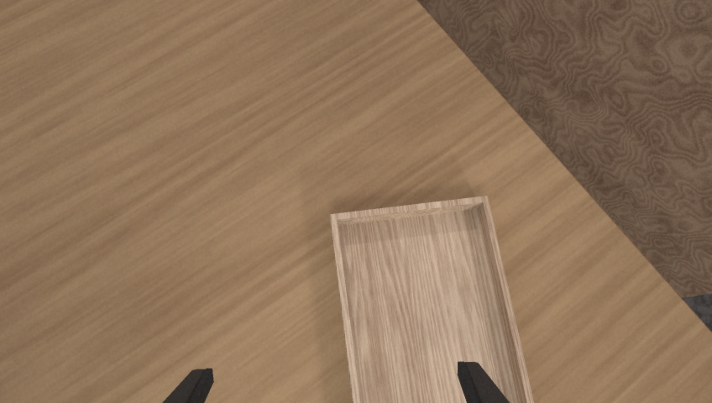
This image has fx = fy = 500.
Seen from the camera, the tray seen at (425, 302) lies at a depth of 34.4 centimeters.
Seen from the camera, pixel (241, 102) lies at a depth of 38.7 centimeters.
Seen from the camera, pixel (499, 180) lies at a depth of 37.6 centimeters.
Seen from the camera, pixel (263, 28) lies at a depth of 40.7 centimeters.
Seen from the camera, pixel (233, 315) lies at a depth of 33.9 centimeters.
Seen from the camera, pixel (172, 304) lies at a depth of 33.9 centimeters.
